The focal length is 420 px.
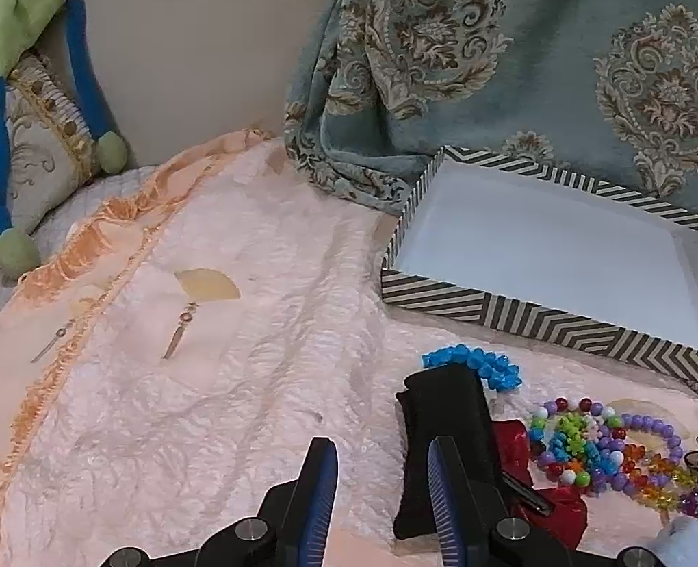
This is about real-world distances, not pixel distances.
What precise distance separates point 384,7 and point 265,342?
369 millimetres

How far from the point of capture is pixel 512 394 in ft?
0.829

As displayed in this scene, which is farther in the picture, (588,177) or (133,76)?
(133,76)

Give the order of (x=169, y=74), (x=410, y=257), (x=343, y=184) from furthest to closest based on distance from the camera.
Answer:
1. (x=169, y=74)
2. (x=343, y=184)
3. (x=410, y=257)

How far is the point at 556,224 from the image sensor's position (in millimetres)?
395

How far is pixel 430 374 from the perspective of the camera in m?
0.237

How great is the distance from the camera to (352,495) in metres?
0.206

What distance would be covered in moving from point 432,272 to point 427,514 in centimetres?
21.3

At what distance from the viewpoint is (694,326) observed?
0.942 feet

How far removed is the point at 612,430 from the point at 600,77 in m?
0.399

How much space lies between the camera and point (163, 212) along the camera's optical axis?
0.450 meters

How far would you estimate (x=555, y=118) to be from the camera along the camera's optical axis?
41.9 cm

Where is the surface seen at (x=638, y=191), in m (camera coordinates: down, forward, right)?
(-0.121, 0.402, 0.333)

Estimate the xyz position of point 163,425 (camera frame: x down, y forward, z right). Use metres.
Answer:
(0.088, 0.245, -0.123)

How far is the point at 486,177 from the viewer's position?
0.448 m

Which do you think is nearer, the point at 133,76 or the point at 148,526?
the point at 148,526

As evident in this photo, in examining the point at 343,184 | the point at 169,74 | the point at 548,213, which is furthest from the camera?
the point at 169,74

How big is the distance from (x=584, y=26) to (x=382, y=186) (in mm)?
320

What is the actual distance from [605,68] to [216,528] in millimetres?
565

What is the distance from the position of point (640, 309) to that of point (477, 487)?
31.8 cm

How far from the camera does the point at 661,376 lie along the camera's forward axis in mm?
259

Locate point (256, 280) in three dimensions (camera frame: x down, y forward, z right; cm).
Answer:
(-0.4, 36.2, -8.0)

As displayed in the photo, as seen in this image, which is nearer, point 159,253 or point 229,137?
point 159,253
